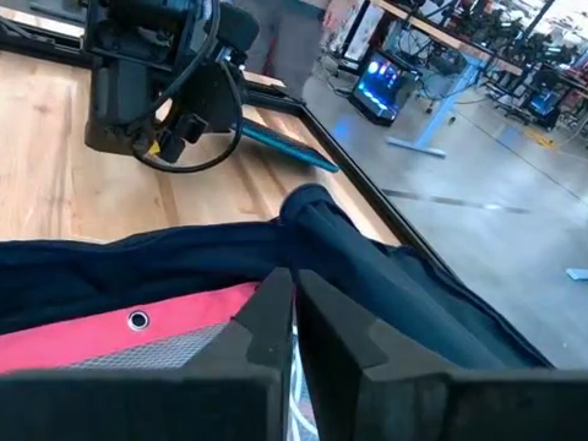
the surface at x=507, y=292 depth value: 2.14 meters
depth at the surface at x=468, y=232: 2.50 meters
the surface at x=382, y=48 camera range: 3.51 meters
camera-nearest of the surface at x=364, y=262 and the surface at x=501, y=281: The surface at x=364, y=262
